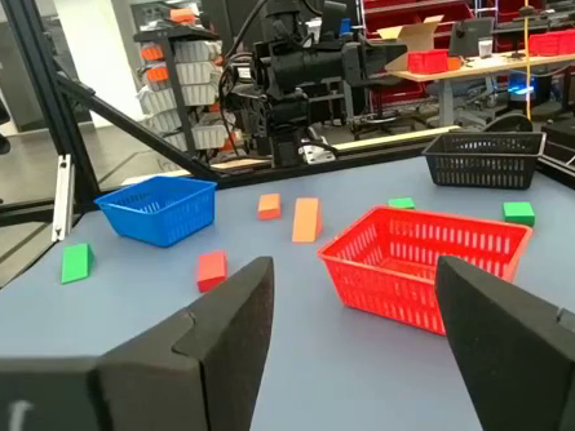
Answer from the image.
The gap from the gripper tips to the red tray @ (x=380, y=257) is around 33.0cm.
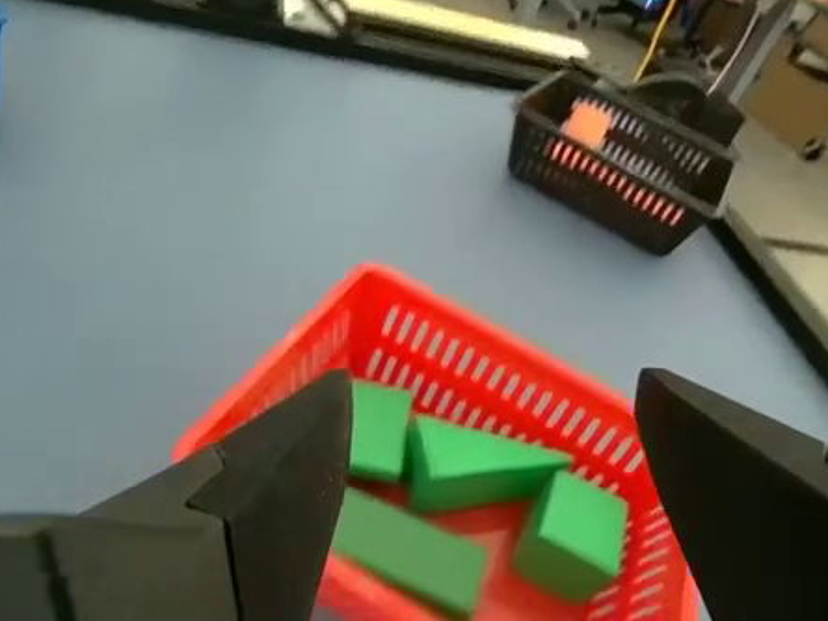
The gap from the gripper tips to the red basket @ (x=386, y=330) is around 14.8cm.
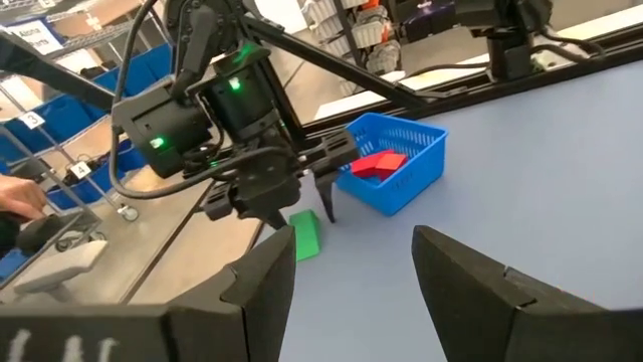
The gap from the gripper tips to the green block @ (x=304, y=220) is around 29.4cm.
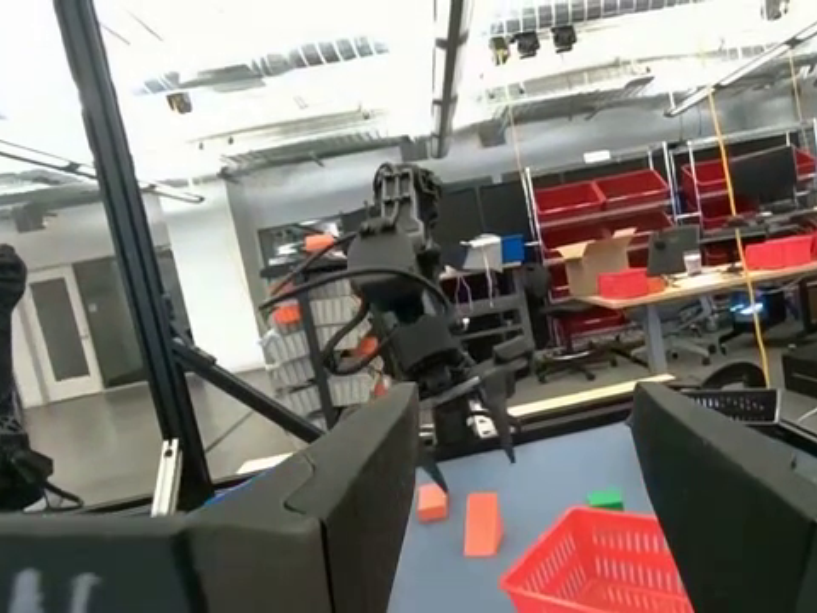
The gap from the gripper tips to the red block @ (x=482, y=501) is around 44.9cm.
